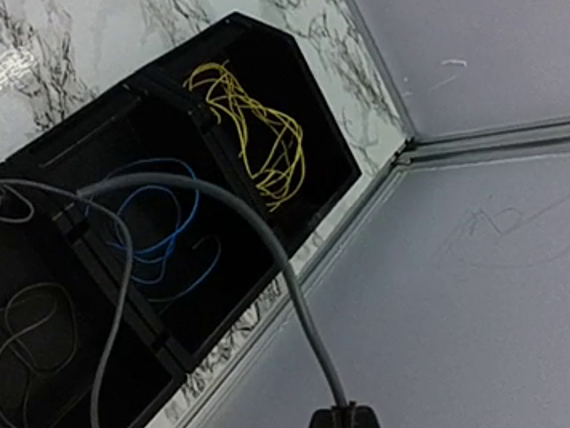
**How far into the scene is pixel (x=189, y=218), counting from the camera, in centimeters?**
About 44 cm.

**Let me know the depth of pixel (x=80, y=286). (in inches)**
About 14 in.

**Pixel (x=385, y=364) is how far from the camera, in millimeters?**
About 465 mm.

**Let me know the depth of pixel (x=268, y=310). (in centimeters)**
About 52 cm.

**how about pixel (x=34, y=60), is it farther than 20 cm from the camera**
Yep.

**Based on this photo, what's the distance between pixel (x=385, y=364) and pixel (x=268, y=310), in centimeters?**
About 12 cm.

